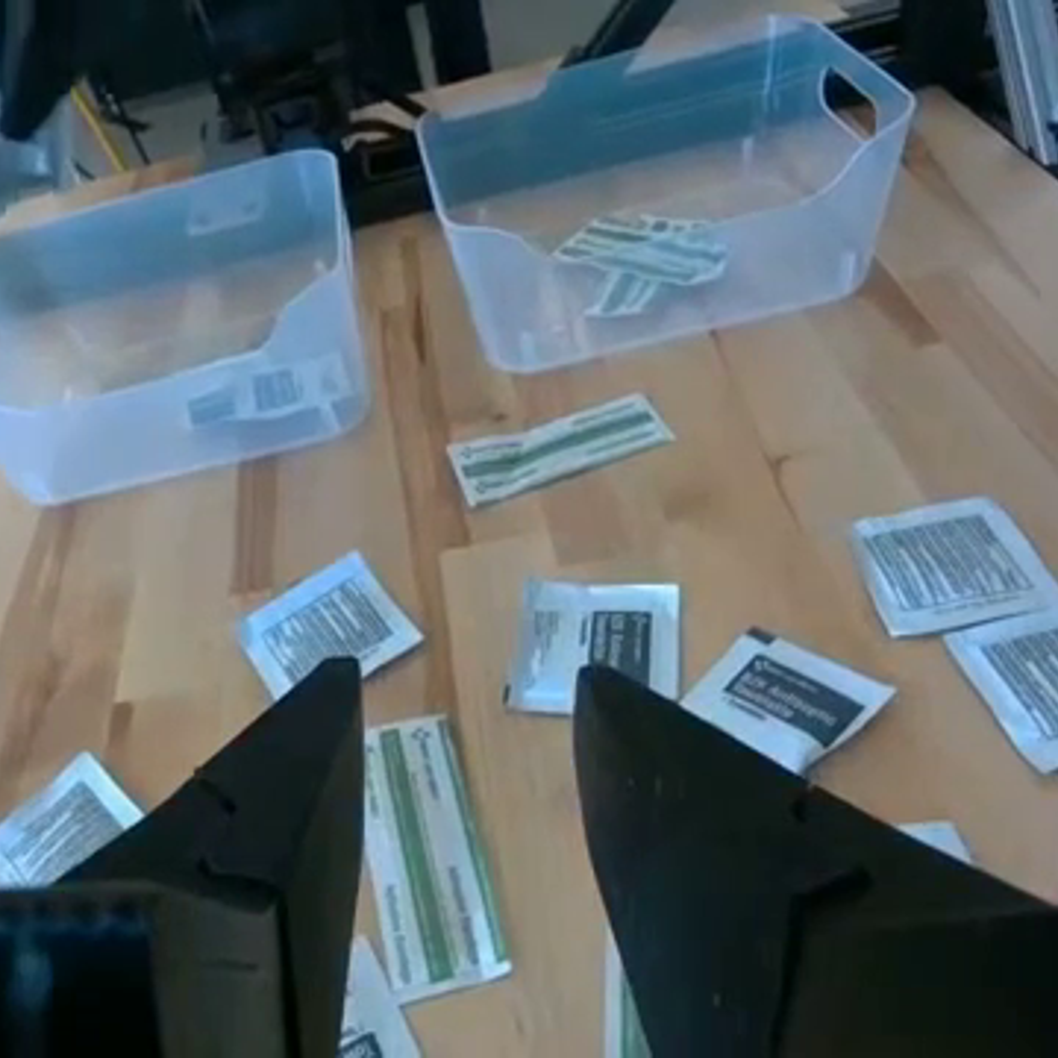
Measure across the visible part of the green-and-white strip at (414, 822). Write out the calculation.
True size ~ 8.6 cm
Endpoints: (392, 724), (453, 987)
Size in pixels = sqrt((453 - 392)**2 + (987 - 724)**2) = 270 px
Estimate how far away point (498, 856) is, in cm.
28.5
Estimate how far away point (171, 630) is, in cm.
38.1
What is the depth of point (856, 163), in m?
0.38
